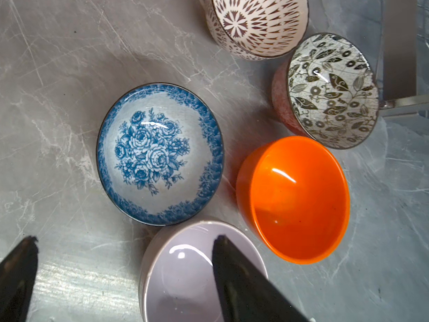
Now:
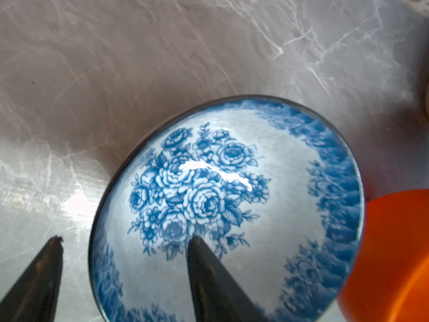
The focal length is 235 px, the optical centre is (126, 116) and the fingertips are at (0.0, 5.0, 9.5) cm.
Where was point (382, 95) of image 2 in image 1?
[249, 102]
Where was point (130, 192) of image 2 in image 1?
[114, 146]
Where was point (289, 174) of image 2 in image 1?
[195, 131]
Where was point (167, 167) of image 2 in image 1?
[134, 136]
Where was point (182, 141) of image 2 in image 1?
[141, 120]
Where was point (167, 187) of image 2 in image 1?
[136, 148]
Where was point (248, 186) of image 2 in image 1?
[179, 145]
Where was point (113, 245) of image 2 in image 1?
[108, 171]
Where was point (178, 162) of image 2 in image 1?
[140, 133]
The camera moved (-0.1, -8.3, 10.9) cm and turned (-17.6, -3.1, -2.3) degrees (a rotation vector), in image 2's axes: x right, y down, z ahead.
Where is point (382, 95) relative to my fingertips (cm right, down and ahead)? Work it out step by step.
In image 1: (249, 102)
Lens distortion: small
Without the rotation = (249, 102) rotated by (17.6, 3.1, 2.3) degrees = (277, 30)
Shift in x = 277 - 382 = -105 px
Pixels from centre = 277 - 126 = 151 px
Depth = (focal length * move right - pixels from centre * move ahead) / shift = (235 * (-0.1) - 151 * 10.9) / (-105) = (-23.5 - 1645.9) / (-105) = -1669.4 / (-105) = 15.9 cm
Right of the camera = (x - centre x) * depth / focal length = (382 - 126) * 15.9 / 235 = 17.3 cm
Down from the camera = (y - centre y) * depth / focal length = (95 - 116) * 15.9 / 235 = -1.4 cm
From the fingertips = (right, down, depth) - fingertips = (17.3, -1.4, 15.9) - (0.0, 5.0, 9.5) = (17.3, -6.4, 6.4) cm
If I closed now, would that point be between the fingertips? no
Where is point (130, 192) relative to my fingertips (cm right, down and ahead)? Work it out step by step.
In image 1: (114, 146)
Lens distortion: small
Without the rotation = (114, 146) rotated by (17.6, 3.1, 2.3) degrees = (127, 73)
Shift in y = 73 - 192 = -119 px
Pixels from centre = 73 - 116 = -43 px
Depth = (focal length * move down - pixels from centre * move ahead) / shift = (235 * (-8.3) - (-43) * 10.9) / (-119) = (-1950.5 - (-468.7)) / (-119) = -1481.8 / (-119) = 12.5 cm
Right of the camera: about 0.2 cm
Down from the camera: about 3.8 cm
From the fingertips = (right, down, depth) - fingertips = (0.2, 3.8, 12.5) - (0.0, 5.0, 9.5) = (0.2, -1.2, 3.0) cm
If I closed now, would that point be between the fingertips? no
